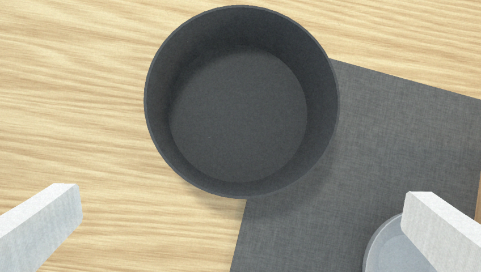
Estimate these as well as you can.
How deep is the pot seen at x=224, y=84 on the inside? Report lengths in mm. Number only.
61
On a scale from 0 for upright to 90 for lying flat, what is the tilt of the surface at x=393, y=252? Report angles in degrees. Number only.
90
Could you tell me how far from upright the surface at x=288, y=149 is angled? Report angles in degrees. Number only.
90
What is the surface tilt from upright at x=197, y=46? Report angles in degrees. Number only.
7
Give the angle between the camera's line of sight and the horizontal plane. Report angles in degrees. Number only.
83
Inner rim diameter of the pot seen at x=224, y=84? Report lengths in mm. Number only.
153
